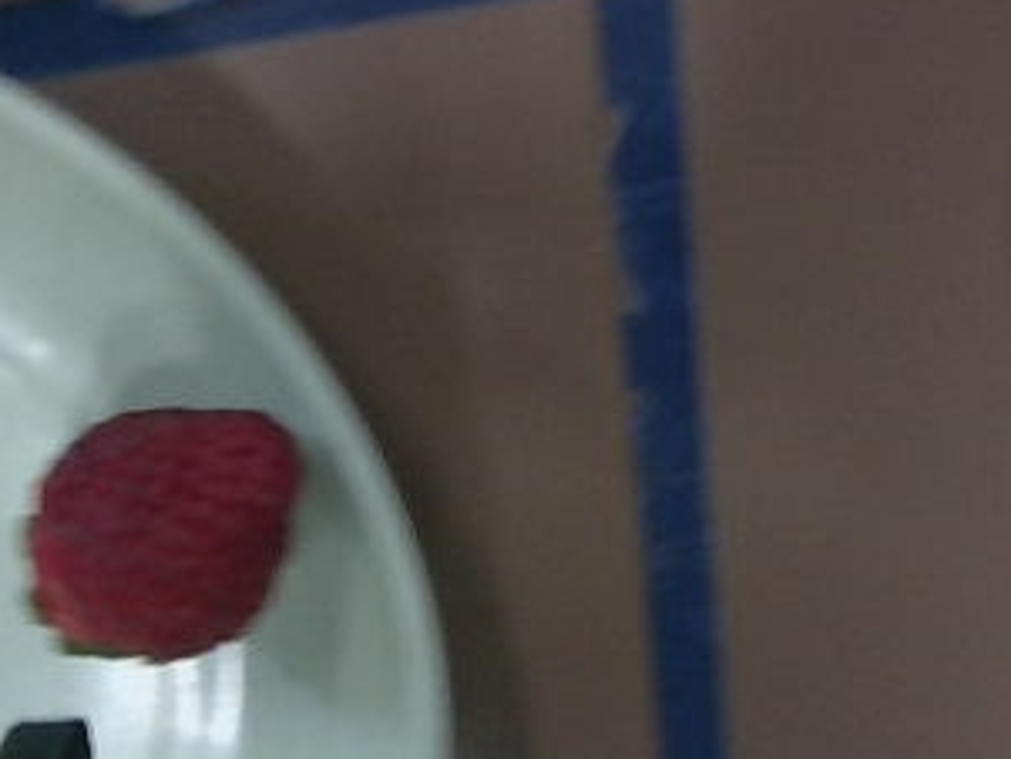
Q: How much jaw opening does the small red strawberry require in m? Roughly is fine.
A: about 0.03 m
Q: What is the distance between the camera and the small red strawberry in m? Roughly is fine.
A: about 0.18 m
